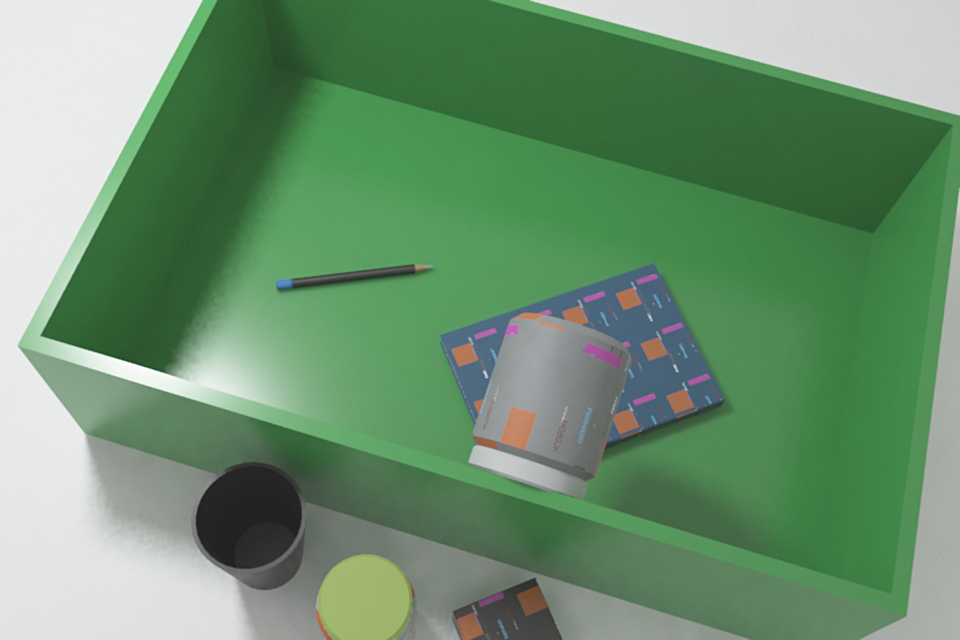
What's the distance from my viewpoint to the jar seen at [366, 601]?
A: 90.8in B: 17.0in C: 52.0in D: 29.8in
D
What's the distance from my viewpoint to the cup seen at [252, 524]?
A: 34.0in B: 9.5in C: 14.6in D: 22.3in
A
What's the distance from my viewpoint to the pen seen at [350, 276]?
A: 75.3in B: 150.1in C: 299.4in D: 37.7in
D
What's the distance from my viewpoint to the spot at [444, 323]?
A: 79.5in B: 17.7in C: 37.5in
C
